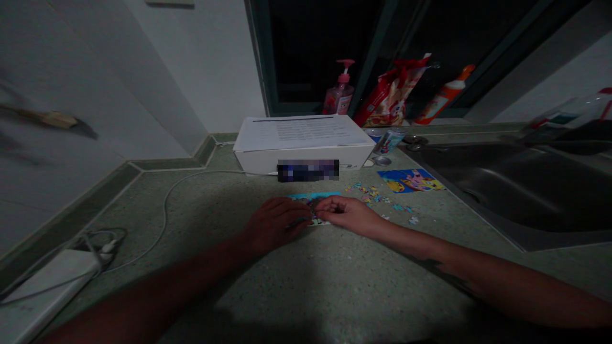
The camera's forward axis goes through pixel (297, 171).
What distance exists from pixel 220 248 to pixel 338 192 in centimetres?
30.3

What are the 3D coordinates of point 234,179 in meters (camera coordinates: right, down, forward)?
(-0.182, 0.032, 0.425)

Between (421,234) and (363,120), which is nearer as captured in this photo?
(421,234)

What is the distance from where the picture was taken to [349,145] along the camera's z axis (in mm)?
359

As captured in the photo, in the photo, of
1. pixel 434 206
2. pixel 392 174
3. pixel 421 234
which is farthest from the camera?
pixel 392 174

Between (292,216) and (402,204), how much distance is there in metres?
0.291

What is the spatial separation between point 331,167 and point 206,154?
40.9 centimetres

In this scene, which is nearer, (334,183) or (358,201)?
(358,201)

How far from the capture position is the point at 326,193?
388mm

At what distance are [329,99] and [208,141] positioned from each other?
456 millimetres

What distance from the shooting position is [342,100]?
492 mm

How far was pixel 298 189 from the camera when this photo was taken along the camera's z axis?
0.396 metres

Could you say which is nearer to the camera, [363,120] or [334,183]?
[334,183]

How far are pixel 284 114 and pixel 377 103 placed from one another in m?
0.352

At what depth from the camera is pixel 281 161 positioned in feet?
1.217

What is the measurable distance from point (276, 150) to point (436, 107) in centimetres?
65.4

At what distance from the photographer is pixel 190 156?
0.431m

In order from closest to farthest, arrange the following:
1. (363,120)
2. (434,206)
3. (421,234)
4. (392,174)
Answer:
1. (421,234)
2. (434,206)
3. (392,174)
4. (363,120)

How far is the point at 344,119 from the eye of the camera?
0.473 meters

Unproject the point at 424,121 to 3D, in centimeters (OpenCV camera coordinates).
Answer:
(52.4, -26.9, 60.9)

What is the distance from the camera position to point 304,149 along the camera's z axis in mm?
354

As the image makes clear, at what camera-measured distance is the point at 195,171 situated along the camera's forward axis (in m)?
0.445

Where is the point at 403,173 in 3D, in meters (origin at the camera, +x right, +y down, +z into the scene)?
(0.320, 0.009, 0.448)
